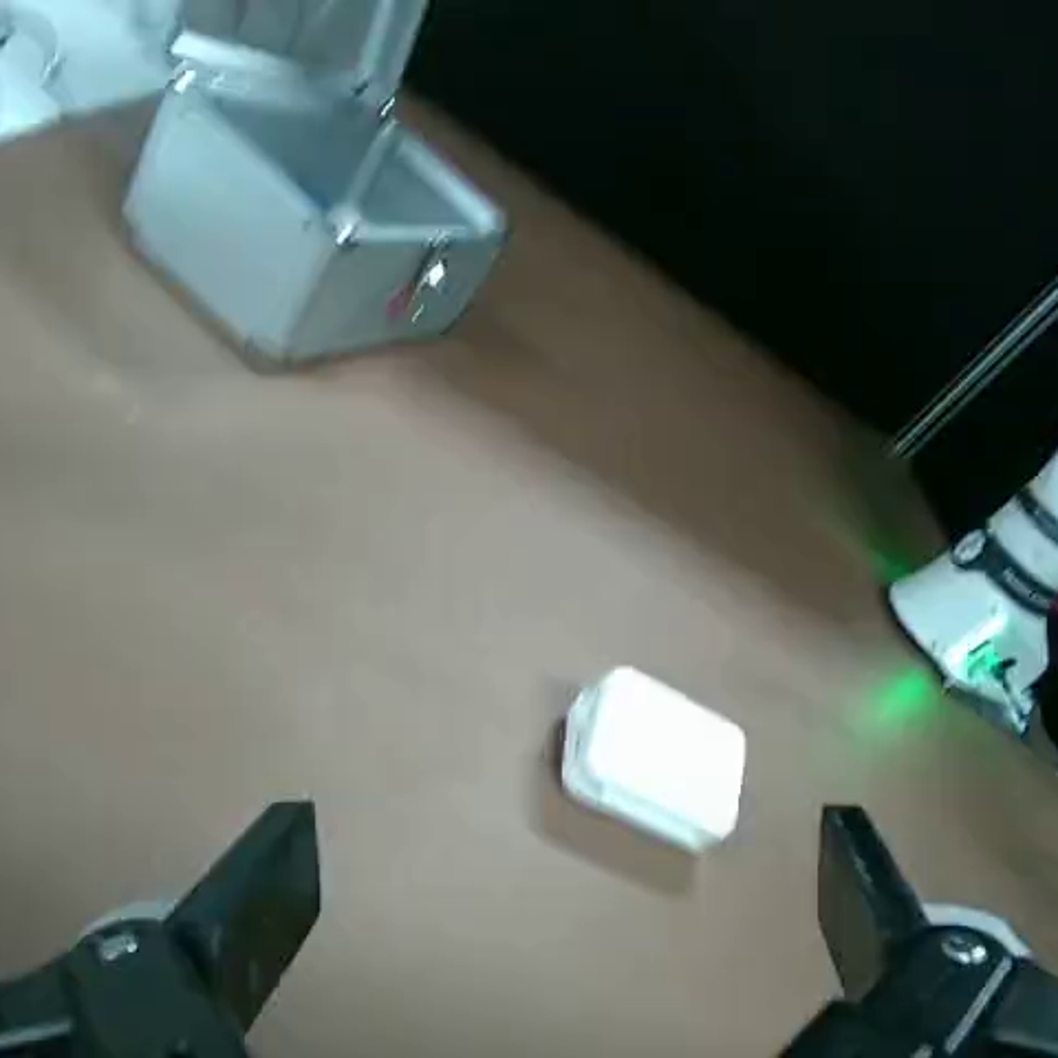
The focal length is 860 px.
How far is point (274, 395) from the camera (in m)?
0.59
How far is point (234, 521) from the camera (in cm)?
49.0
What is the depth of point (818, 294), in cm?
148.1
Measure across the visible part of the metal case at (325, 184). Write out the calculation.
Physical span ≈ 27.2 cm
Edge pixels: (133, 184), (468, 184)
Apparent span = 468 − 133 = 335 px
